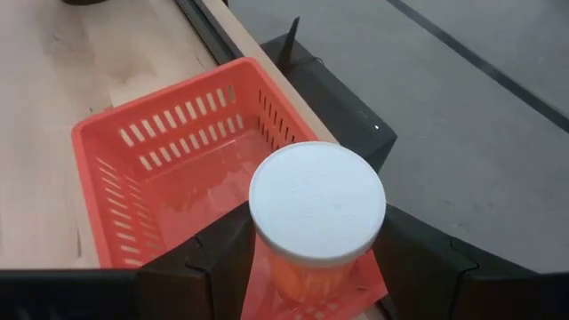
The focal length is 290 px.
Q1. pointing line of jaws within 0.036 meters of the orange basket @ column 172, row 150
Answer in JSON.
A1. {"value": false}

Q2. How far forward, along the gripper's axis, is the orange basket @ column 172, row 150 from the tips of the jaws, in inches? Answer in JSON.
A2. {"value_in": 3.5}

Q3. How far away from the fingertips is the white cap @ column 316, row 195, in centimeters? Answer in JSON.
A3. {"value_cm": 2.1}

